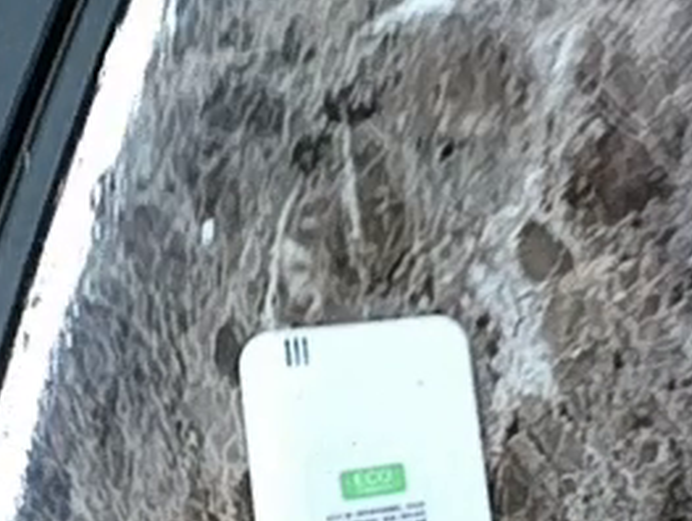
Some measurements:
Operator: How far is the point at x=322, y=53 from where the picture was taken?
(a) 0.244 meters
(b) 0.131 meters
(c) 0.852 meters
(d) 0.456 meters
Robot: (a) 0.244 meters
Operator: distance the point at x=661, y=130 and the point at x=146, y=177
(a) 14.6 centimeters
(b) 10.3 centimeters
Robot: (a) 14.6 centimeters
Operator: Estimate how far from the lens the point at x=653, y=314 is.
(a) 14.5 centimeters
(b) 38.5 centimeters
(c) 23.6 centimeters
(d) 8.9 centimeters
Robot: (c) 23.6 centimeters
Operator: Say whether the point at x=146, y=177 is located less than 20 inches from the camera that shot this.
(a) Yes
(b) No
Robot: (a) Yes
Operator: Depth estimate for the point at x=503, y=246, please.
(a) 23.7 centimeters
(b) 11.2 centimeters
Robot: (a) 23.7 centimeters
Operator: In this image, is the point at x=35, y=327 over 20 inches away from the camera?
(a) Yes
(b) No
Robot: (b) No
